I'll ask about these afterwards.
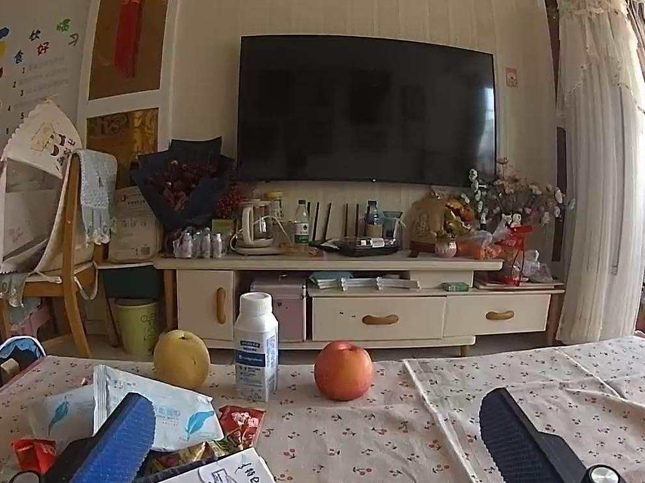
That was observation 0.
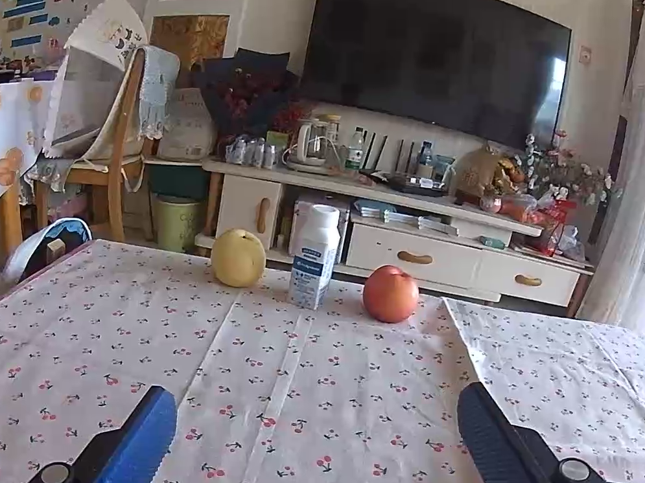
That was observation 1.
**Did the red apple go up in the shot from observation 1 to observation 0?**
no

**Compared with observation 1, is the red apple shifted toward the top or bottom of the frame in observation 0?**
bottom

